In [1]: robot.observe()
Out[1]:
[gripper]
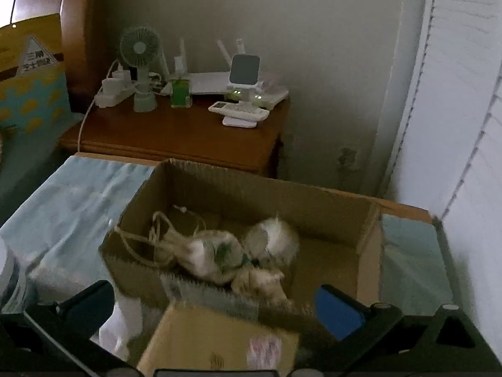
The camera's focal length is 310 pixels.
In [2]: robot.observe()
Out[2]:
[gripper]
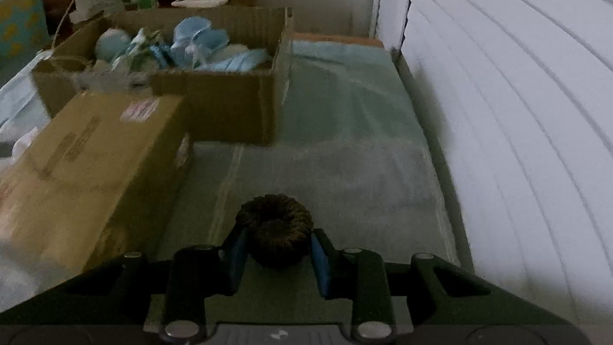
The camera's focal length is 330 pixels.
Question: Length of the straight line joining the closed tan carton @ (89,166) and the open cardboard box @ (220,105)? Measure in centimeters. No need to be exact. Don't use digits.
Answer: ten centimetres

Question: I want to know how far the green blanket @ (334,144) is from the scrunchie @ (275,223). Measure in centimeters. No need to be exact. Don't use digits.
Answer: twelve centimetres

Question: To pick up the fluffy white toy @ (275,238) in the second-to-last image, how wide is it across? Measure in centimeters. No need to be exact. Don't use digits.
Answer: six centimetres

